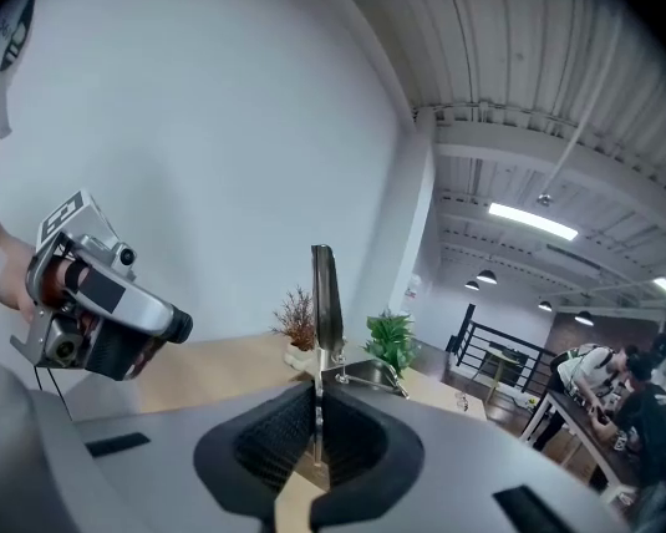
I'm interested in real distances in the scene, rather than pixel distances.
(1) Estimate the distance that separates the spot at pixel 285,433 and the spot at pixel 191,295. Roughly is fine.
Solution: approximately 62 cm
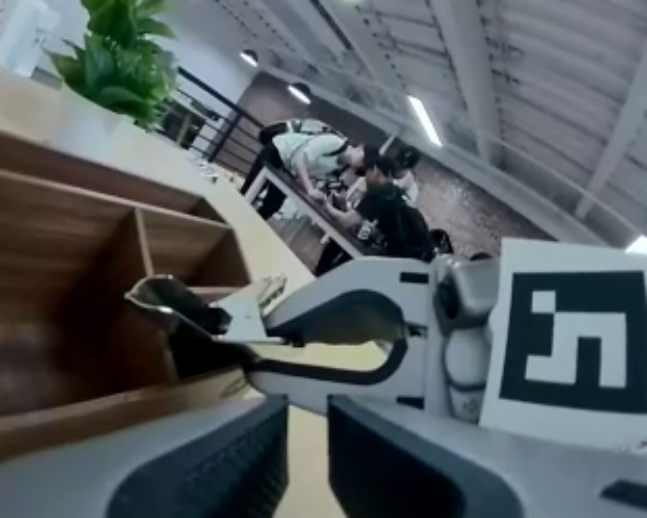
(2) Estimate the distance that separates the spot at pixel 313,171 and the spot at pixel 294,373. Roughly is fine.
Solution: approximately 211 cm
